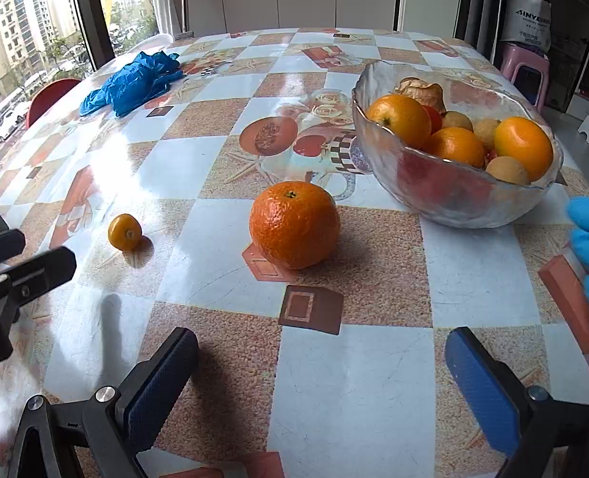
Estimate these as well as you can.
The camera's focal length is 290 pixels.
[request] How much further from the lens than the spot at pixel (91, 245) is the spot at pixel (200, 43), in cm? Answer in JSON.
[reply] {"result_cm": 26.7}
[request] How far is the spot at pixel (346, 426) located from the spot at pixel (548, 352), in cm? Answer in JSON.
[reply] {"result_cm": 10.1}
[request] Please tell me the depth of the spot at pixel (168, 470) as seen from the camera. (Unit: cm) Answer in JSON.
[reply] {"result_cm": 8.0}
[request] Looking at this photo, is the spot at pixel (455, 58) farther from the camera than the spot at pixel (548, 352)? Answer in JSON.
[reply] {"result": true}
[request] Depth estimate for the spot at pixel (475, 343), please. (Unit: cm) Answer in JSON.
[reply] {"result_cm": 8.4}
[request] Camera-to-spot at pixel (346, 426) range, in cm? Answer in JSON.
[reply] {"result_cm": 9.0}
